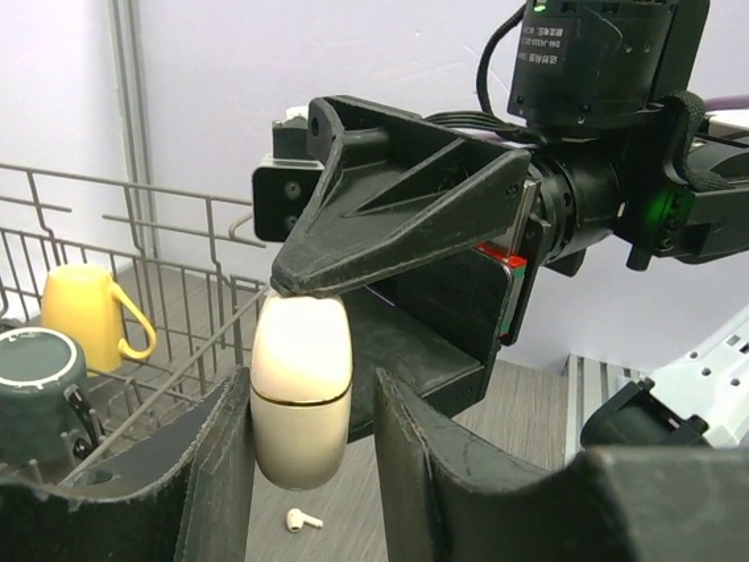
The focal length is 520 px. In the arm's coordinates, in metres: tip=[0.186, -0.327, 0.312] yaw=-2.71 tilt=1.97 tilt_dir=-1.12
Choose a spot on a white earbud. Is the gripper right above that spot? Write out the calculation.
White earbud: pixel (296, 520)
Spot straight below the gripper: (316, 382)
Offset right in the image: about -0.009 m
Offset up in the image: about 0.196 m (measured in the arm's xy plane; from this camera angle, the point appears below the landing spot)
Image right, in the arm's axes = (cos(yaw), sin(yaw)) = (cos(-2.71), sin(-2.71)) = (-0.908, -0.418)
Image up, in the arm's axes = (-sin(yaw), cos(yaw)) = (0.418, -0.908)
Move = offset right * image right + offset up * image up = -0.009 * (-0.908, -0.418) + 0.196 * (0.418, -0.908) = (0.090, -0.174) m
Target = tip + move = (0.186, -0.327) + (0.090, -0.174) = (0.276, -0.501) m
Distance to move = sqrt(0.090^2 + (-0.174)^2) = 0.196 m
Lined up (within 0.02 m)? 0.196 >= 0.02, so no
